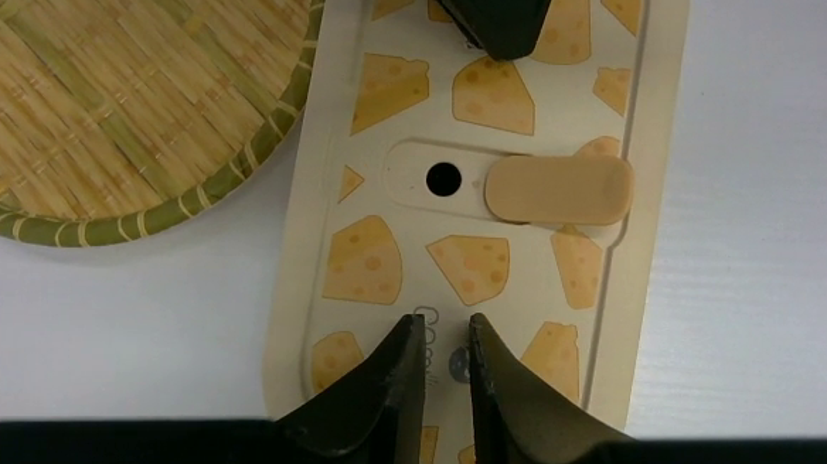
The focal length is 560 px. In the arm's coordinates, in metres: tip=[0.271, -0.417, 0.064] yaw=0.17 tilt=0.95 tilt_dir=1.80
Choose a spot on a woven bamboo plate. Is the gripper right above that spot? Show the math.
Woven bamboo plate: pixel (136, 60)
Spot straight below the gripper: (443, 329)
Gap right in the picture: about -0.115 m
Gap up in the picture: about 0.096 m
Picture right, in the arm's axes = (cos(yaw), sin(yaw)) = (cos(0.17), sin(0.17)) = (0.986, 0.169)
Picture up, in the arm's axes = (-sin(yaw), cos(yaw)) = (-0.169, 0.986)
Move = gap right * picture right + gap up * picture up = -0.115 * (0.986, 0.169) + 0.096 * (-0.169, 0.986) = (-0.130, 0.075) m
Goal = tip + move = (0.271, -0.417) + (-0.130, 0.075) = (0.141, -0.342) m
Length of the move = sqrt((-0.130)^2 + 0.075^2) = 0.150 m
Lined up (within 0.02 m)? 0.150 >= 0.02, so no
